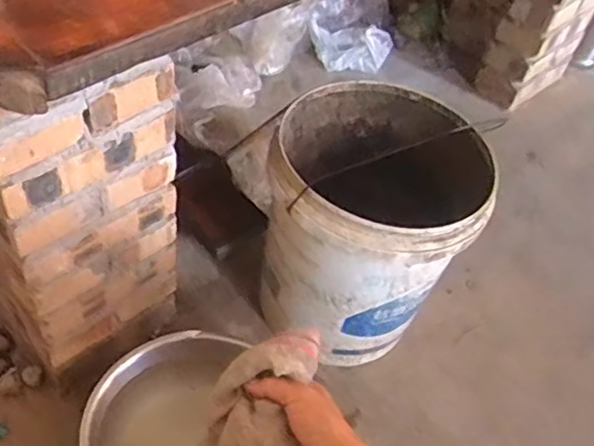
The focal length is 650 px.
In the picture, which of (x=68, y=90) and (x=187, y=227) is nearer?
(x=68, y=90)

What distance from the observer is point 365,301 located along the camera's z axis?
3.020 ft

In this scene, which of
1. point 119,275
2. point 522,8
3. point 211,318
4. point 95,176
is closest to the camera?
point 95,176

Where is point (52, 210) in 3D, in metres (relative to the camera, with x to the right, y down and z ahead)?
(-0.280, -0.015, 0.716)

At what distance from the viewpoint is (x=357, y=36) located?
5.528 feet

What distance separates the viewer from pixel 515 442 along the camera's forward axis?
3.519ft

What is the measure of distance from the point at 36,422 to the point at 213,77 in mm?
796

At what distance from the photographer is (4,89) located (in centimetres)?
51.5

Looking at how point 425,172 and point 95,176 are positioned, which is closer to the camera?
point 95,176

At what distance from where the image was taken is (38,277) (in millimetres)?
759

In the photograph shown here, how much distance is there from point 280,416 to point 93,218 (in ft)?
1.265

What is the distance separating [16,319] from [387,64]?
110.3 centimetres

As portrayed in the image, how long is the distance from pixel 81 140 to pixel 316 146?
17.69 inches

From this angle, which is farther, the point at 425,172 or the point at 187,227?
the point at 187,227

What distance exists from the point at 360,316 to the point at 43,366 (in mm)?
482

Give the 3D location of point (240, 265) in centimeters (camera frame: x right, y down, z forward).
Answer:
(-10.1, 7.5, 112.0)

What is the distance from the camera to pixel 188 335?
37.04 inches

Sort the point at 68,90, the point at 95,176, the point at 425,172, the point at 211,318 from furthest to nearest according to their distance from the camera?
the point at 211,318 → the point at 425,172 → the point at 95,176 → the point at 68,90

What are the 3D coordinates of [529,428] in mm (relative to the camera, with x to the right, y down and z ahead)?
(388, 347, 1116)

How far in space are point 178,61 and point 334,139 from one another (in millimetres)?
592

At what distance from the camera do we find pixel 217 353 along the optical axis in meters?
0.944

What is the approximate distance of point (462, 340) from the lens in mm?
1156

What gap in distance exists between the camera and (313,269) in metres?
0.909
